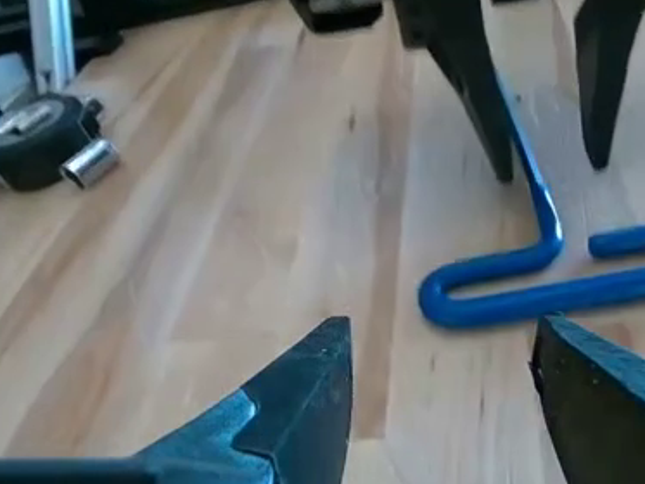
The camera's distance to point [70, 68] is greater than its distance to point [623, 427] by 39.6 cm.
The estimated distance from point [504, 396] to point [502, 18] is 26.2 cm.
The range from the camera to point [502, 18] is 33.5 cm.
The z-distance from the camera to point [365, 467] is 15.6 cm.
